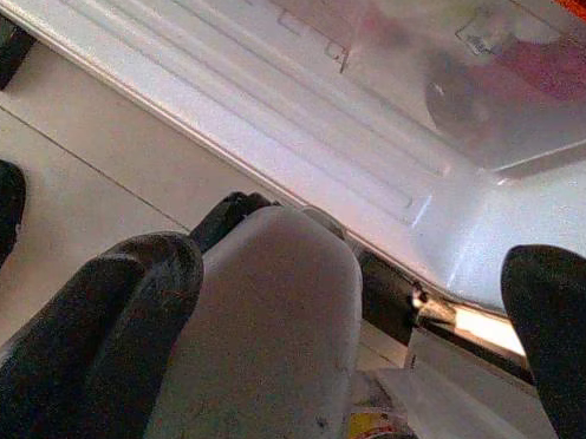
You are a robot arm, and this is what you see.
Query: How far is the spot at (70, 261) from where the picture was taken?
[a] 85.9 cm
[b] 56.3 cm
Result: [b] 56.3 cm
Query: Guess how far the spot at (338, 175) is from the lens.
[a] 44.2 cm
[b] 91.6 cm
Result: [a] 44.2 cm
Query: What depth does the camera see the spot at (382, 348) at?
[a] 28.7 cm
[b] 15.0 cm
[c] 104.7 cm
[d] 54.8 cm
Result: [d] 54.8 cm
